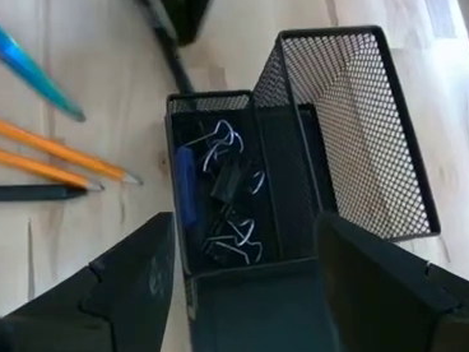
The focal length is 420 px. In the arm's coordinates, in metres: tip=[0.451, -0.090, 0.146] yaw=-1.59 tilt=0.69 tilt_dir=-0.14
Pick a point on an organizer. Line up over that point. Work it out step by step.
Organizer: at (320, 119)
Where the gripper would land: (213, 269)
Gap right in the image: about 0.079 m
Gap up in the image: about 0.108 m
Image right, in the arm's axes = (cos(yaw), sin(yaw)) = (cos(-1.59), sin(-1.59)) = (-0.019, -1.000)
Image up, in the arm's axes = (-sin(yaw), cos(yaw)) = (1.000, -0.019)
Move = gap right * image right + gap up * image up = 0.079 * (-0.019, -1.000) + 0.108 * (1.000, -0.019) = (0.106, -0.081) m
New position = tip + move = (0.451, -0.090) + (0.106, -0.081) = (0.557, -0.171) m
Length of the move = sqrt(0.106^2 + (-0.081)^2) = 0.133 m
Lined up before the move (within 0.02 m)? 0.133 >= 0.02, so no
